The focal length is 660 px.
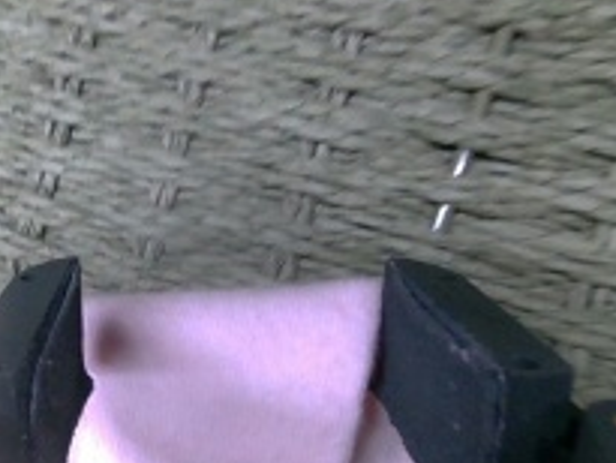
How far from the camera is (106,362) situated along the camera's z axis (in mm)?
89

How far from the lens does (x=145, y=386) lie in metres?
0.09

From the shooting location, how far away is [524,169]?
0.12 m

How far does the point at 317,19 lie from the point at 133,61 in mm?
36

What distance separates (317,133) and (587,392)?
0.06 metres

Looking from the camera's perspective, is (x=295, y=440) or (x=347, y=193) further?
(x=347, y=193)

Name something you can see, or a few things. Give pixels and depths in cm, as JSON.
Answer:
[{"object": "pink sock", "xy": [217, 434], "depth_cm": 8.8}]

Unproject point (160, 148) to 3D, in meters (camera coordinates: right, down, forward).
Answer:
(-0.029, -0.016, 0.125)

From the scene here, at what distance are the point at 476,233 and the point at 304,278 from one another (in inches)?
1.20

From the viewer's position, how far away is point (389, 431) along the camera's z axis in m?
0.09

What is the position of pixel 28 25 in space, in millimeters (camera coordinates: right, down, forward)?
(-58, -43, 129)

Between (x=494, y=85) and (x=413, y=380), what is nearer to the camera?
(x=413, y=380)

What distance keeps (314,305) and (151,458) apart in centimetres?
3.1

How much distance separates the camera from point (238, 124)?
0.12 metres

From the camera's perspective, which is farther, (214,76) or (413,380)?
(214,76)

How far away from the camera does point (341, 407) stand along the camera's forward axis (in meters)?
0.09

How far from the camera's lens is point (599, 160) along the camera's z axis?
121mm

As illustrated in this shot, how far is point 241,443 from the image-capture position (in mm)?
88
